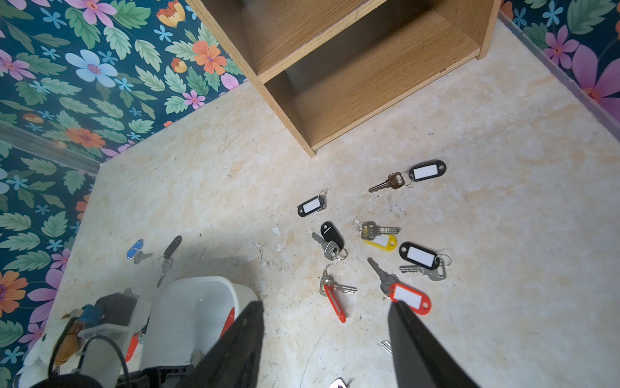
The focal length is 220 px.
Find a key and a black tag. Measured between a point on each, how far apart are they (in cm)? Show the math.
Key: at (395, 182), depth ~ 32.3 cm
Black tag: at (418, 255), depth ~ 27.4 cm
Offset in the image plane ~ 8.8 cm
Depth offset = 32.3 - 27.4 = 4.9 cm
Straight-line distance = sqrt(offset in the image plane**2 + depth offset**2) = sqrt(8.8**2 + 4.9**2) = 10.1 cm
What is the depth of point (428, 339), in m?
0.071
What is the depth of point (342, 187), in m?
0.353
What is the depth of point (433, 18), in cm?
39.5
